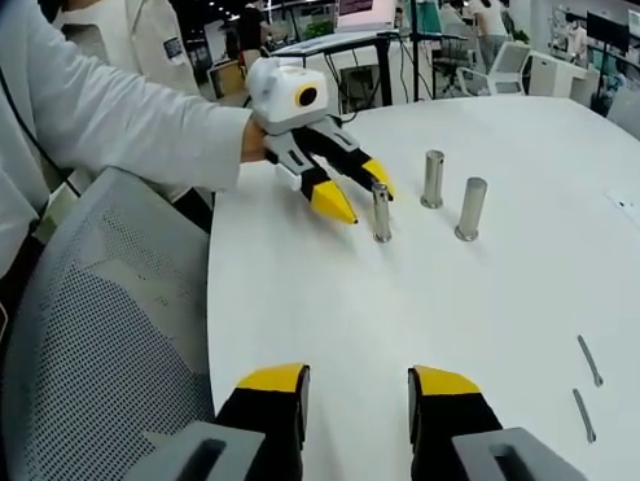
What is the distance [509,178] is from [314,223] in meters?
0.278

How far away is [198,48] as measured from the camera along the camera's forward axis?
389.4 cm

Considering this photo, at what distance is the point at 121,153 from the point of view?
261mm

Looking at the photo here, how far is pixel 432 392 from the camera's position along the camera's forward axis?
0.081 meters

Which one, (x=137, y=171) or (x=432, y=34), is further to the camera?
(x=432, y=34)

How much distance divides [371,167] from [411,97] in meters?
2.011

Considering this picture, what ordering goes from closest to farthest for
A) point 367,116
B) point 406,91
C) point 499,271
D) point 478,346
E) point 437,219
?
1. point 478,346
2. point 499,271
3. point 437,219
4. point 367,116
5. point 406,91

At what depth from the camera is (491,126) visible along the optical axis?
43.4cm

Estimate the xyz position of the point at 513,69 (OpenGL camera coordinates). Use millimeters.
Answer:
(1559, 1466, -1525)

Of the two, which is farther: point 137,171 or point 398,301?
point 137,171

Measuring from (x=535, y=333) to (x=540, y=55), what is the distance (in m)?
4.030

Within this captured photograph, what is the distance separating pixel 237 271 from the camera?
282 mm

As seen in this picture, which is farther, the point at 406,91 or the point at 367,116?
the point at 406,91

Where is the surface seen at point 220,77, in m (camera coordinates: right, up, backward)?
(-1.890, 3.014, -4.208)

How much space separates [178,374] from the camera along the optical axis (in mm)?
209

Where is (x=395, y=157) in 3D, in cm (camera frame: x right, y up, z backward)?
(11.1, 12.5, -38.7)

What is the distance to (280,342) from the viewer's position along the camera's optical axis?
0.701 ft

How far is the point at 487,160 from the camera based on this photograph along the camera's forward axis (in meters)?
0.349

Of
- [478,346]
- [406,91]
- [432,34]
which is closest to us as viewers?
[478,346]

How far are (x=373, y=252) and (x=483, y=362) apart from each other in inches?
5.72

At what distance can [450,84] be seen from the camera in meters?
2.027

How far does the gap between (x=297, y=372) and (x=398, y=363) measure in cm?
11.0

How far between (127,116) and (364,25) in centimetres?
65.9
